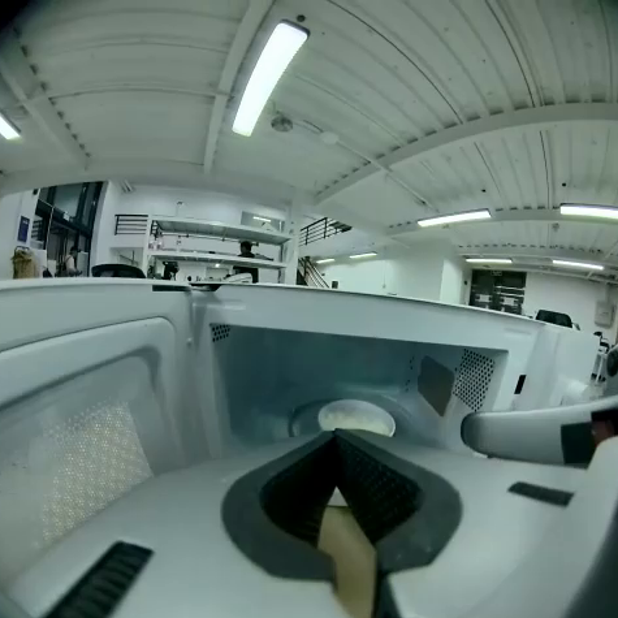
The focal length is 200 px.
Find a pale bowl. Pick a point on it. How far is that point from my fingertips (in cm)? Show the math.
Where the fingertips would meet: at (346, 424), depth ≈ 11.0 cm
Pale bowl: at (358, 418), depth ≈ 26.4 cm
Forward = object depth - fingertip depth = 26.4 - 11.0 = 15.4 cm
Right of the fingertips ≈ 2.7 cm
Down from the fingertips ≈ 6.7 cm
Straight-line distance = sqrt(forward^2 + right^2 + down^2) = sqrt(15.4^2 + 2.7^2 + 6.7^2) = 17.0 cm
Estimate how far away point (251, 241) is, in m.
2.876
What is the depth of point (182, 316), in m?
0.129
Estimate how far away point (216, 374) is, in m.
0.175
